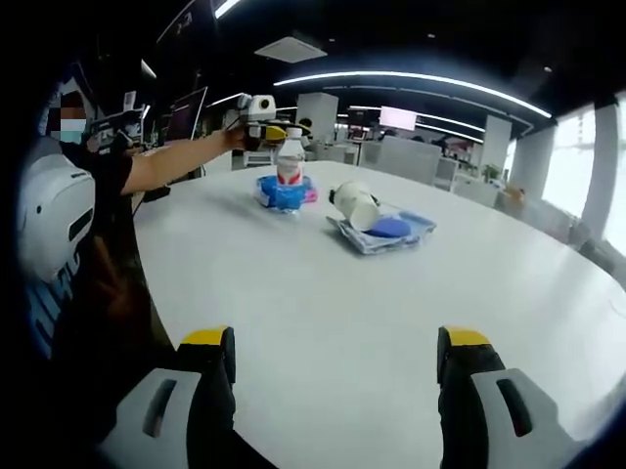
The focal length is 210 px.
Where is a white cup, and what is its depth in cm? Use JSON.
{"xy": [353, 200], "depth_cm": 34.5}
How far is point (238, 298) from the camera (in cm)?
21.1
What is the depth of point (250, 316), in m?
0.193
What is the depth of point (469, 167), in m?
4.351
